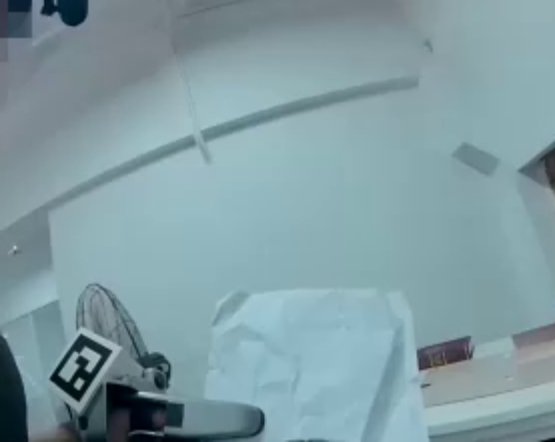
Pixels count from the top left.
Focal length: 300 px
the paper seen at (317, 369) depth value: 0.8 ft.
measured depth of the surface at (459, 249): 4.2 ft.
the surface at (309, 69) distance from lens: 5.3 ft.
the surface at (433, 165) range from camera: 4.7 ft.
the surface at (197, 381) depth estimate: 4.0 ft.
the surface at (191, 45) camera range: 5.9 ft.
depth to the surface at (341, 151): 4.9 ft.
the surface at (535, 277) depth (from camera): 3.7 ft.
